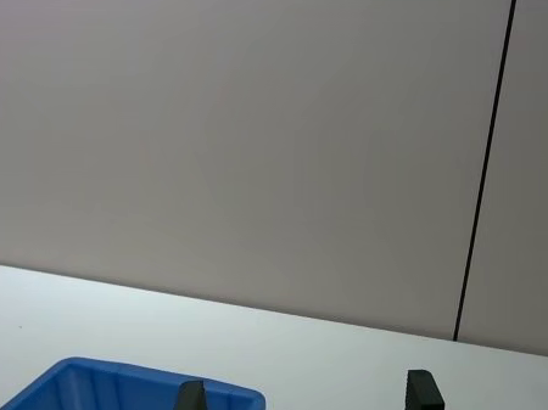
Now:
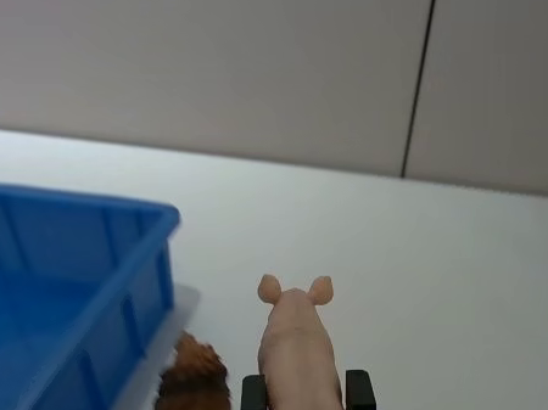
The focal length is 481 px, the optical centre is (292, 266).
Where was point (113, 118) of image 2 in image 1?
[193, 276]
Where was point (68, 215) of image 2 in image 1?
[169, 394]
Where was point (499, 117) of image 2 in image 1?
[545, 290]
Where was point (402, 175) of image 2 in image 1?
[454, 338]
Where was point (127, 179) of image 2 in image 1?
[205, 336]
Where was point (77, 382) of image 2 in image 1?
out of view
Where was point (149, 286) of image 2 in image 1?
out of view
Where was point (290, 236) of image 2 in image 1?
[354, 403]
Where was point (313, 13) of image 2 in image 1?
[373, 202]
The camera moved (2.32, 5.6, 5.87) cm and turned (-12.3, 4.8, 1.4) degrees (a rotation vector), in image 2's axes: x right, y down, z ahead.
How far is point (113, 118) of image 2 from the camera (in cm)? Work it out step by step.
Same point in image 1: (193, 276)
Lens distortion: small
With the camera's turn undone = (193, 276) rotated by (12.3, -4.8, -1.4) degrees = (147, 174)
Parallax in y = 174 − 118 = 56 px
Pixels from centre = 174 − 266 = -92 px
Depth = (focal length × move down − pixels from centre × move ahead) ÷ parallax = (481 × 5.6 − (-92) × 5.87) ÷ 56 = (2693.6 − (-540.04)) ÷ 56 = 3233.64 ÷ 56 = 57.7 cm
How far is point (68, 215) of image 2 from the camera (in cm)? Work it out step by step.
Same point in image 1: (169, 394)
Lens distortion: small
With the camera's turn undone = (169, 394) rotated by (12.3, -4.8, -1.4) degrees = (132, 293)
Parallax in y = 293 − 215 = 78 px
Pixels from centre = 293 − 266 = 27 px
Depth = (focal length × move down − pixels from centre × move ahead) ÷ parallax = (481 × 5.6 − 27 × 5.87) ÷ 78 = (2693.6 − 158.49) ÷ 78 = 2535.11 ÷ 78 = 32.5 cm
